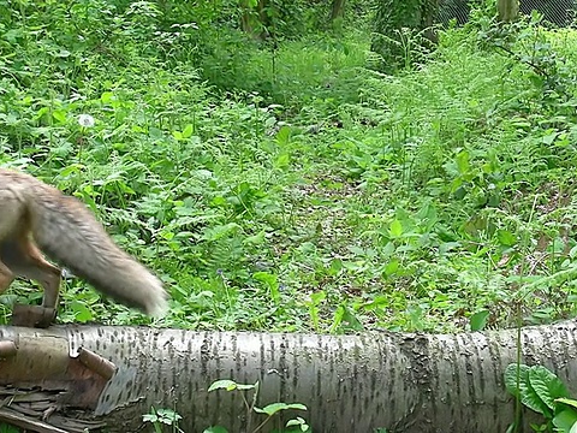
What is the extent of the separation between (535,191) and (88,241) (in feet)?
13.3

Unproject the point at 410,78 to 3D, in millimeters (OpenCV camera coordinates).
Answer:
(1357, -1531, 9815)

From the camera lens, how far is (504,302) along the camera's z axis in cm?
488

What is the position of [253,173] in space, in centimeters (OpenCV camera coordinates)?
(-29, -35, 718)

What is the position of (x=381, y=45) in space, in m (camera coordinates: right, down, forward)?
(1.54, -2.83, 14.57)

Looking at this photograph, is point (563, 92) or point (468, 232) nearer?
point (468, 232)

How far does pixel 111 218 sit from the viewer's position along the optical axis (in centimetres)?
562

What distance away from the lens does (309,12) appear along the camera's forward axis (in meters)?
21.9

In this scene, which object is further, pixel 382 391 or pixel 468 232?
pixel 468 232

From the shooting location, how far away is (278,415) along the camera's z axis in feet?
12.4

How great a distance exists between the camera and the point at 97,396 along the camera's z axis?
372cm

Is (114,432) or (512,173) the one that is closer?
(114,432)

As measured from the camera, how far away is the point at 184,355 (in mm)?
3850

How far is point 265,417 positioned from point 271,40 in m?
14.1

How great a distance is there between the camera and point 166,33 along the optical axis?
1147 centimetres

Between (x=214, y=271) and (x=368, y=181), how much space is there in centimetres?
257

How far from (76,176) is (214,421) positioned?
99.9 inches

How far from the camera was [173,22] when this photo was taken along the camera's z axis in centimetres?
1263

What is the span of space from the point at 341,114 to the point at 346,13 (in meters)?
16.3

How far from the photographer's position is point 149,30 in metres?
11.2

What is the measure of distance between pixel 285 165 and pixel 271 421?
4.44 m

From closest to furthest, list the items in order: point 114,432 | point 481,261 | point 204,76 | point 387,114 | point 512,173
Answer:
1. point 114,432
2. point 481,261
3. point 512,173
4. point 387,114
5. point 204,76

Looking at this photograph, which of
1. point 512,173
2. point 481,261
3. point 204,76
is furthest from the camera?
point 204,76
